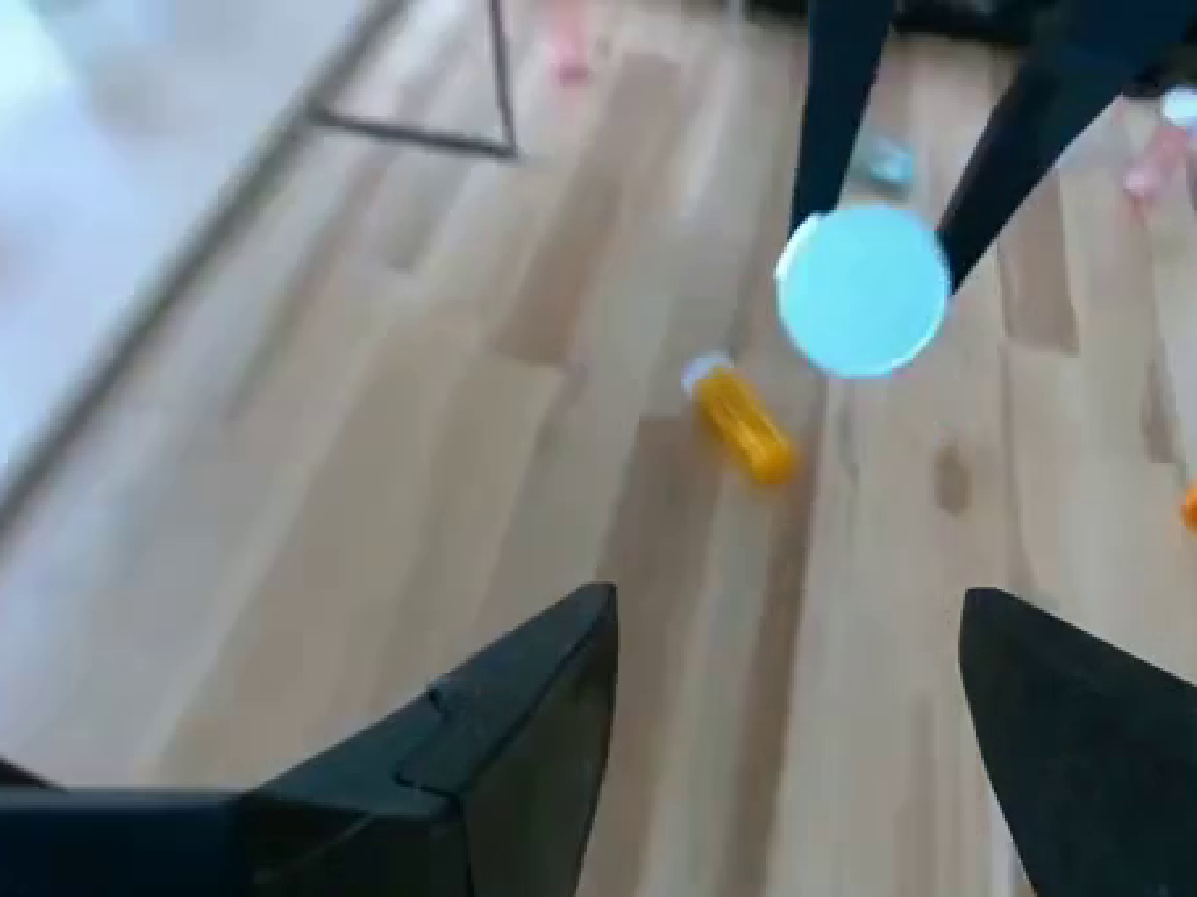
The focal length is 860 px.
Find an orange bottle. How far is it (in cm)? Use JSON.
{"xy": [727, 398], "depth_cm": 40.1}
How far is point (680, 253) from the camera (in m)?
0.48
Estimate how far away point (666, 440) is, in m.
0.41
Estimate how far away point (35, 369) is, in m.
0.40
